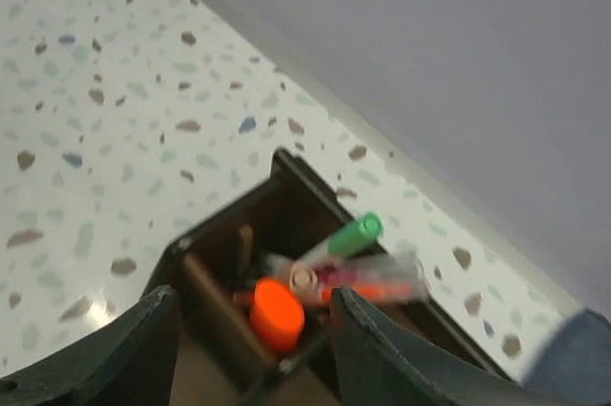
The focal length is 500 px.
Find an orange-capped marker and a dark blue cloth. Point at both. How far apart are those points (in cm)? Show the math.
Orange-capped marker: at (276, 315), depth ≈ 20.9 cm
Dark blue cloth: at (589, 367), depth ≈ 35.9 cm
Difference in the image plane ≈ 24.4 cm
Depth difference = 35.9 - 20.9 = 15.0 cm
Total distance = √(difference in the image plane² + depth difference²) = √(24.4² + 15.0²) = 28.6 cm
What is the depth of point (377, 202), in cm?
42.4
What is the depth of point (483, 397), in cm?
7.1
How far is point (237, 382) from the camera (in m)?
0.291
